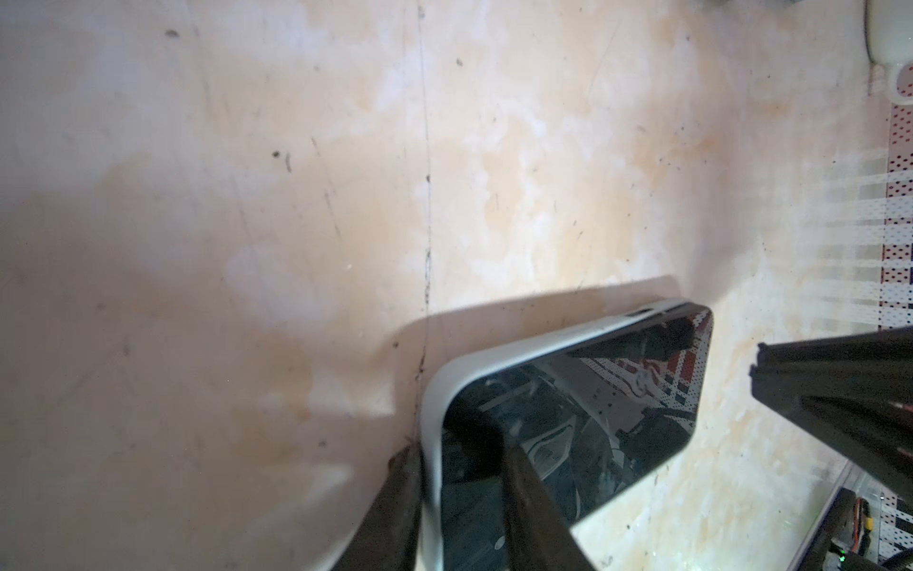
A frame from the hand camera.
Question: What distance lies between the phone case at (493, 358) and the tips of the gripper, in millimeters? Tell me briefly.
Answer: The phone case at (493, 358) sits 31 millimeters from the gripper's fingertips.

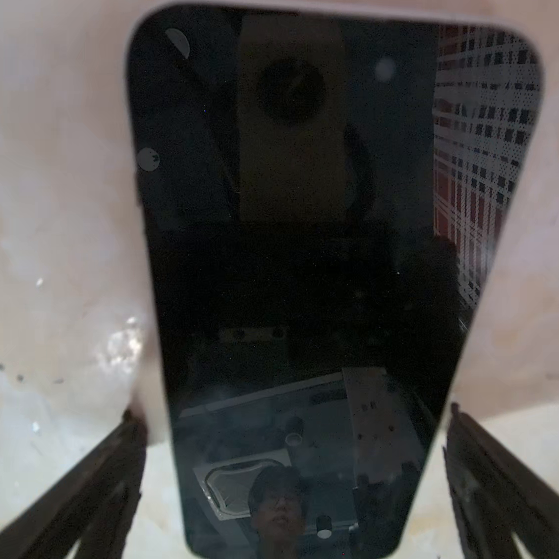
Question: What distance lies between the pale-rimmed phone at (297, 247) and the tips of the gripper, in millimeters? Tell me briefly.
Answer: The pale-rimmed phone at (297, 247) sits 55 millimeters from the gripper's fingertips.

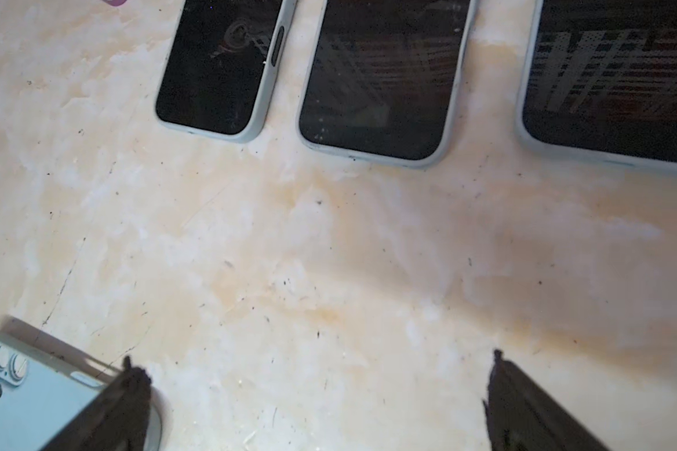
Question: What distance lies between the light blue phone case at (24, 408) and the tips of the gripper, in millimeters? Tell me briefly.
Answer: The light blue phone case at (24, 408) sits 240 millimeters from the gripper's fingertips.

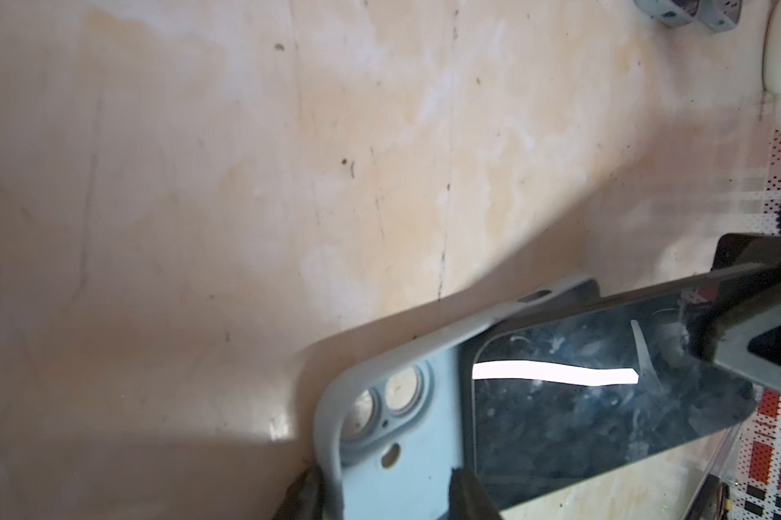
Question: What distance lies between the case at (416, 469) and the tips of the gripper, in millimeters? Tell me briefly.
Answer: The case at (416, 469) sits 26 millimeters from the gripper's fingertips.

